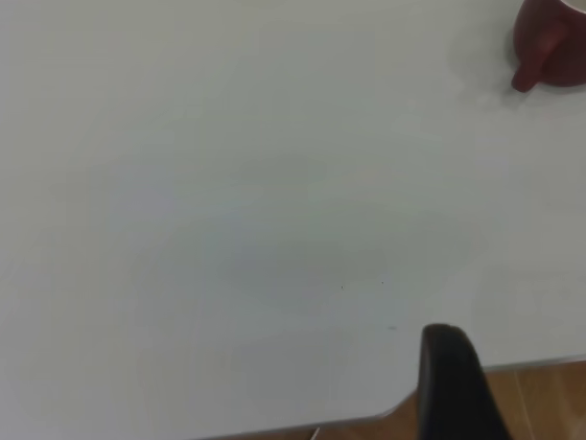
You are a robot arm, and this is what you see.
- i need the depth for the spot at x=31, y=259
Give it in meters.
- Looks like 0.515 m.
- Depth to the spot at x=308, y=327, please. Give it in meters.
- It's about 0.481 m away.
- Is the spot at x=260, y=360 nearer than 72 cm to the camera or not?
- yes
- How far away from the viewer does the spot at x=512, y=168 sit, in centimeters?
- It's 53.3 cm away.
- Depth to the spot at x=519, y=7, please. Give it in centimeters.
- Looks like 61.0 cm.
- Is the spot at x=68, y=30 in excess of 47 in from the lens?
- no
